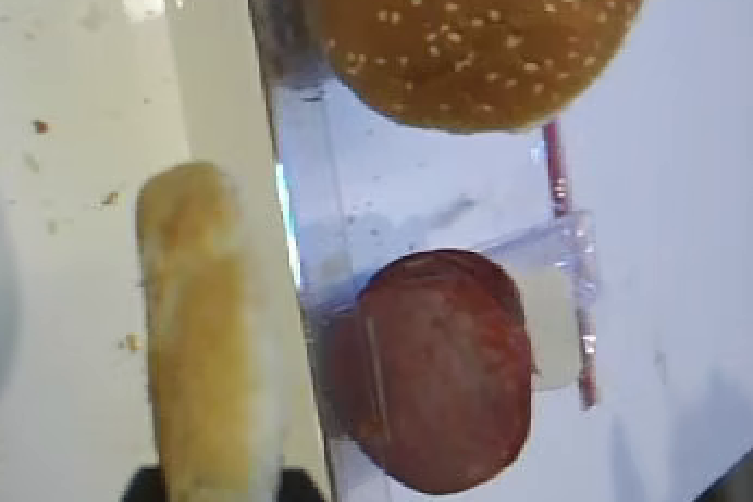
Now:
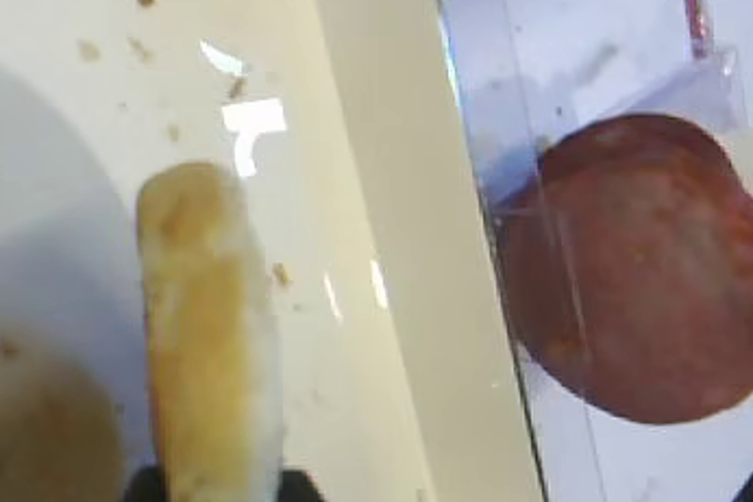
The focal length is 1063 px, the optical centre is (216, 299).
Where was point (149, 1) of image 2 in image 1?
[43, 128]
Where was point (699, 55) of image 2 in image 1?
[558, 215]
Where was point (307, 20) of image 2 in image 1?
[176, 151]
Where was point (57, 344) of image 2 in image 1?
out of view
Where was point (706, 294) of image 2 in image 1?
[468, 393]
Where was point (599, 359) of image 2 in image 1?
[397, 443]
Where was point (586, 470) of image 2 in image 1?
out of view
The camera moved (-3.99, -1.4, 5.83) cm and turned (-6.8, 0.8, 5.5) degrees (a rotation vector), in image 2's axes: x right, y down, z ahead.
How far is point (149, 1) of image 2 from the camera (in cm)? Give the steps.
In image 1: (43, 128)
Lens distortion: small
With the camera's turn undone = (43, 128) rotated by (6.8, -0.8, -5.5) degrees = (1, 14)
Shift in x = 1 − 149 = -148 px
Pixels from centre = 1 − 216 = -215 px
Depth = (focal length × move right − pixels from centre × move ahead) / shift = (1063 × (-3.99) − (-215) × 5.83) / (-148) = (-4241.37 − (-1253.45)) / (-148) = -2987.92 / (-148) = 20.2 cm
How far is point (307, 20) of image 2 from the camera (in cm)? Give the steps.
In image 1: (176, 151)
Lens distortion: small
With the camera's turn undone = (176, 151) rotated by (6.8, -0.8, -5.5) degrees = (139, 25)
Shift in x = 139 − 307 = -168 px
Pixels from centre = 139 − 216 = -77 px
Depth = (focal length × move right − pixels from centre × move ahead) / shift = (1063 × (-3.99) − (-77) × 5.83) / (-168) = (-4241.37 − (-448.91)) / (-168) = -3792.46 / (-168) = 22.6 cm
